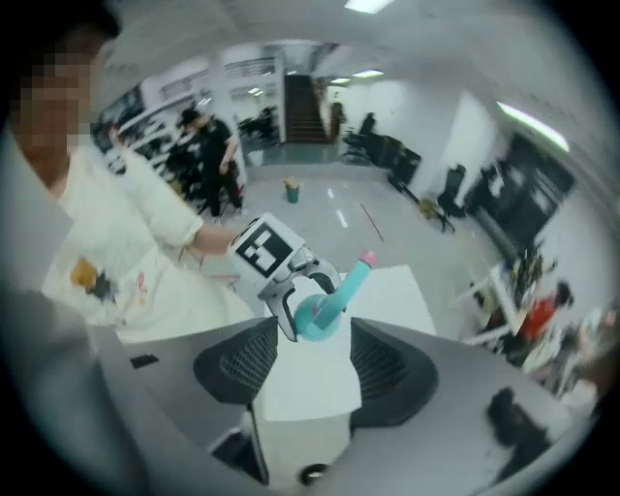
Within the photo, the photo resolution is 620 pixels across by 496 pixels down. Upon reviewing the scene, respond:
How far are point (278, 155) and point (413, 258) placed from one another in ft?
12.166

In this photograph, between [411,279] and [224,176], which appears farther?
[224,176]

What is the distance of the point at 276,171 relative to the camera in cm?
291.2

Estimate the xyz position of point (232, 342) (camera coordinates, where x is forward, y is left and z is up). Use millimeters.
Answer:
(65, 44, -51)

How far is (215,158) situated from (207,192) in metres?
0.496

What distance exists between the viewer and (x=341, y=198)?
261.4 cm

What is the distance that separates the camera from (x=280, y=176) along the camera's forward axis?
9.822 feet

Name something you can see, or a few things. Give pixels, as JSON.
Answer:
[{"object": "spray bottle", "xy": [313, 317]}]

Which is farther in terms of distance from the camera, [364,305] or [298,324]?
[364,305]

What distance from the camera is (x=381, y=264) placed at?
69.53 inches

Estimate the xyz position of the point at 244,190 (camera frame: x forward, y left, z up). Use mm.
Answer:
(2590, 1355, 1151)

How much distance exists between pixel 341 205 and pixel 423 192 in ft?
6.575

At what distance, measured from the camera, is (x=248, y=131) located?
3.628 m

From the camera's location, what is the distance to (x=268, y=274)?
17.3 centimetres

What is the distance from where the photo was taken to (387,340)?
0.067m

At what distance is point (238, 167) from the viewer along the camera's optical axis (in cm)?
244.2

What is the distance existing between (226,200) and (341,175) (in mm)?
2543

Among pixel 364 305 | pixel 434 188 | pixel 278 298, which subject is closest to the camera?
pixel 278 298
